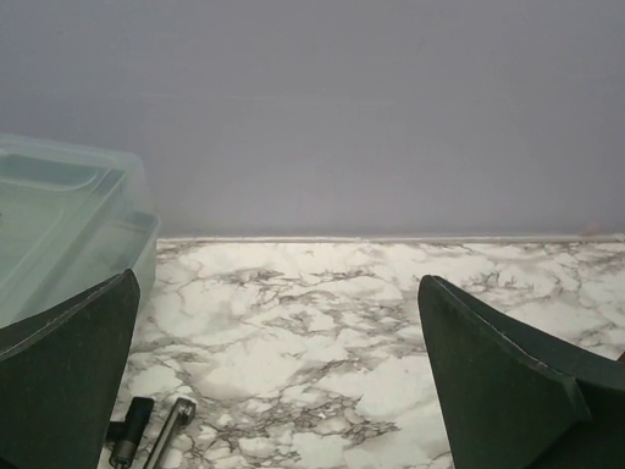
<question>How much farther forward along the approach axis is the translucent plastic box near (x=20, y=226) than the fingertips? Reply in plain English.</question>
<answer>The translucent plastic box is 20.7 centimetres ahead.</answer>
<question>how much left or right till im lined up with the translucent plastic box
Reply in plain English.</question>
<answer>Maybe 25.7 centimetres to the left.</answer>
